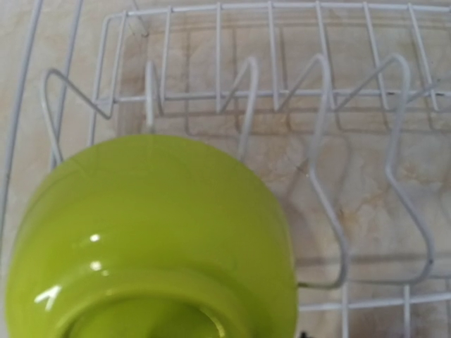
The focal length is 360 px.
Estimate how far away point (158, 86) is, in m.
0.218
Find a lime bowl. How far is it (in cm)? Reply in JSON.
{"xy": [151, 239], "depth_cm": 9.0}
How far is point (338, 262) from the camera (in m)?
0.187
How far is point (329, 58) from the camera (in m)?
0.217
